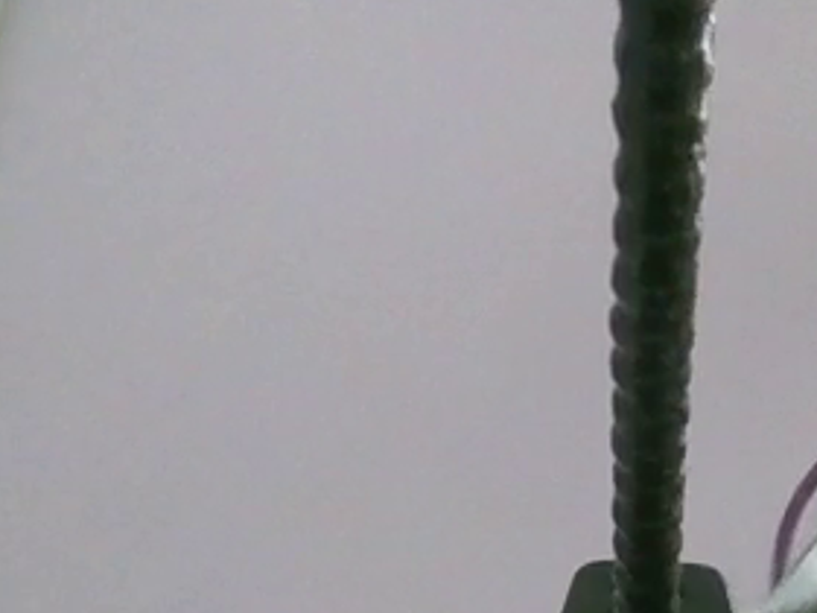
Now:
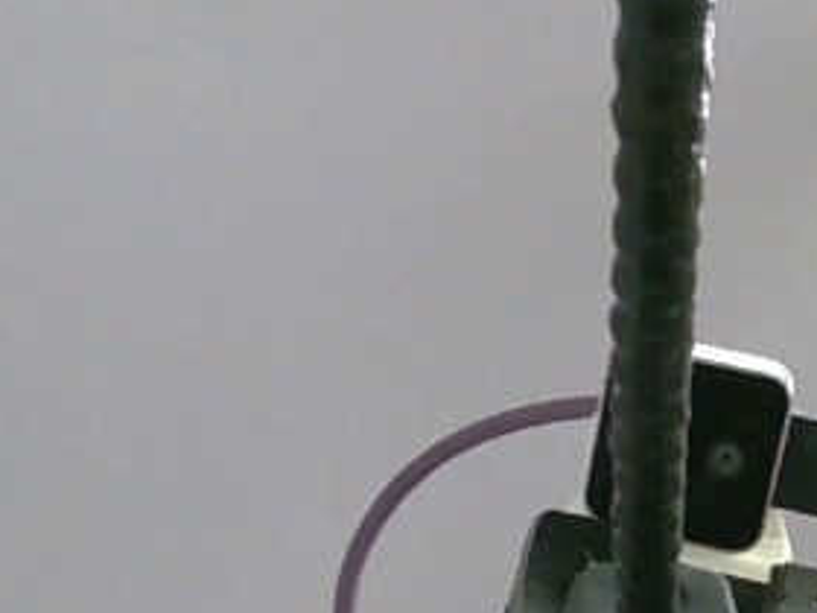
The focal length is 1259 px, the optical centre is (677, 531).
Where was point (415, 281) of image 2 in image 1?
[714, 291]
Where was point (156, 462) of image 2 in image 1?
[460, 440]
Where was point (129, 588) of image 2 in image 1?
[424, 552]
